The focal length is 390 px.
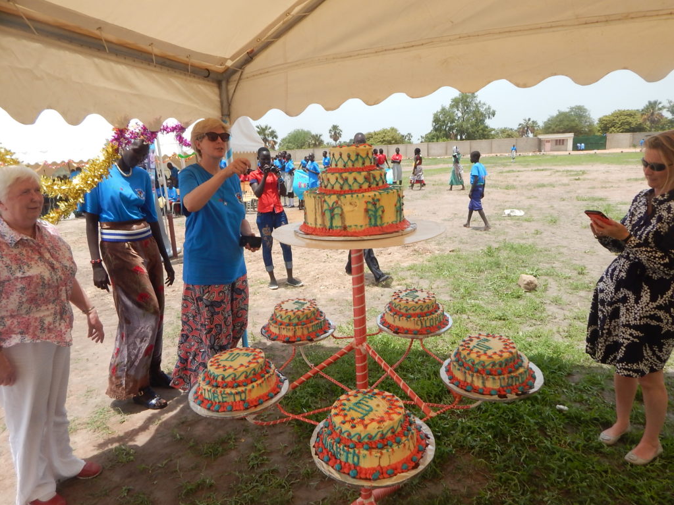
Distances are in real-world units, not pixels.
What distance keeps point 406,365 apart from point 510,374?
2.19 metres

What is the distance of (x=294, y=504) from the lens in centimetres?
258

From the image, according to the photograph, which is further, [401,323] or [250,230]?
[250,230]

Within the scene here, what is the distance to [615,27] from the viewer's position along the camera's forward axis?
2.63 m

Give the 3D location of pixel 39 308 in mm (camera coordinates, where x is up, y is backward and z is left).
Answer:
(-337, -2325, 1786)

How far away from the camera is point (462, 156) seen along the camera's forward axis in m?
45.5

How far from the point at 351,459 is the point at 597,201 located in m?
13.9

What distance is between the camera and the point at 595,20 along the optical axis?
8.65ft

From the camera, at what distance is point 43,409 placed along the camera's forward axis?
2441 mm

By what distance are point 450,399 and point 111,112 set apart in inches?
144

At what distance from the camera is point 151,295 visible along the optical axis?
351 centimetres

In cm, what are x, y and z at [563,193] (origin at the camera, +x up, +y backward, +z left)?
(233, -1523, -892)

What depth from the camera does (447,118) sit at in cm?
7635

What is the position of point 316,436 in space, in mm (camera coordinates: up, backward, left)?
(-911, -1916, 101)

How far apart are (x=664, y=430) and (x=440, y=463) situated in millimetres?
1801

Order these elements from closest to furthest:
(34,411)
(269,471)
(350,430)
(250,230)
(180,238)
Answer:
1. (350,430)
2. (34,411)
3. (269,471)
4. (250,230)
5. (180,238)

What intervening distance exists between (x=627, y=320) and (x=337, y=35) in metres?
3.02

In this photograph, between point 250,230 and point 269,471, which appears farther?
point 250,230

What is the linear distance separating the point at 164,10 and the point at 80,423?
11.5ft

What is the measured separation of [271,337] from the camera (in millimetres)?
2862

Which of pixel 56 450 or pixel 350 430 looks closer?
pixel 350 430

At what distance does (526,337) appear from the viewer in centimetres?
457

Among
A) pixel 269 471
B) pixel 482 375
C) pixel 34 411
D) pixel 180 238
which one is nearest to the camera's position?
pixel 482 375
